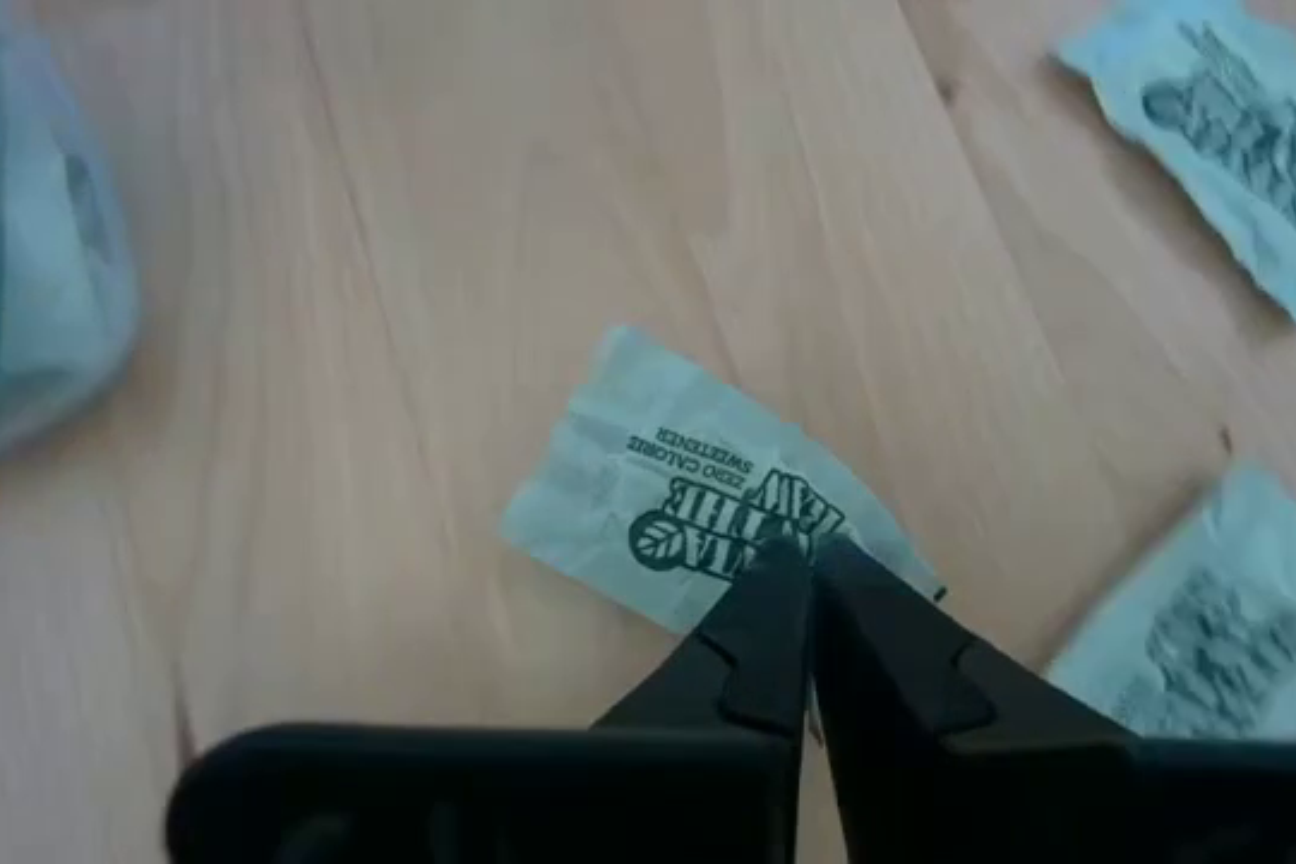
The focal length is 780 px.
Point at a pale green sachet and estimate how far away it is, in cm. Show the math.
Pixel: (680, 478)
Edges: (679, 629), (795, 427)
Size in pixels = √((795 − 679)² + (629 − 427)²) = 233 px
Real size ≈ 3.3 cm
Depth = focal length × real size / size in pixels = 780 × 3.3 / 233 = 11.0 cm
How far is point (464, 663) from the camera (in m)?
0.109
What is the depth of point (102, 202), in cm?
11.7
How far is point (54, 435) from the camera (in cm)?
11.4
